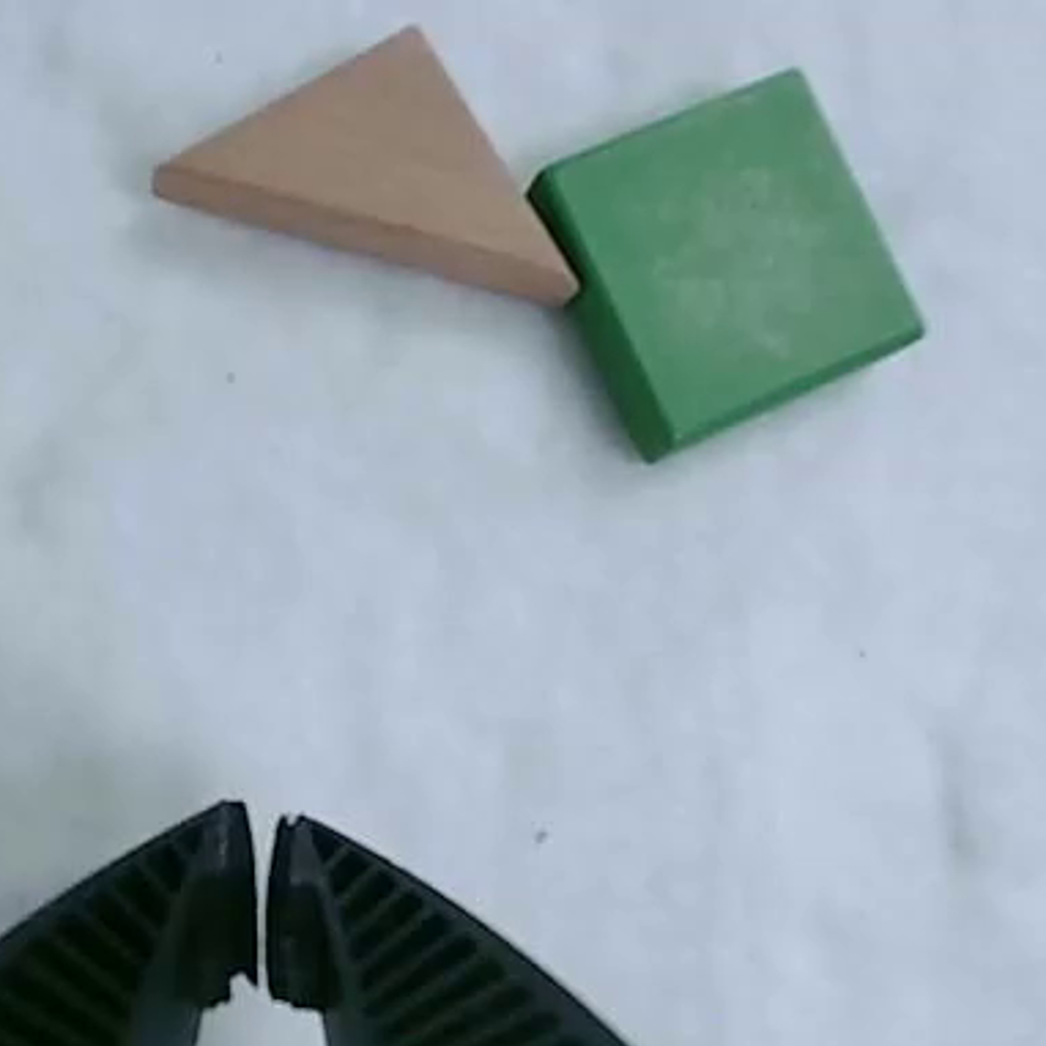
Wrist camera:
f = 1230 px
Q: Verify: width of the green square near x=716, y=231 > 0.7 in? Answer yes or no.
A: Yes.
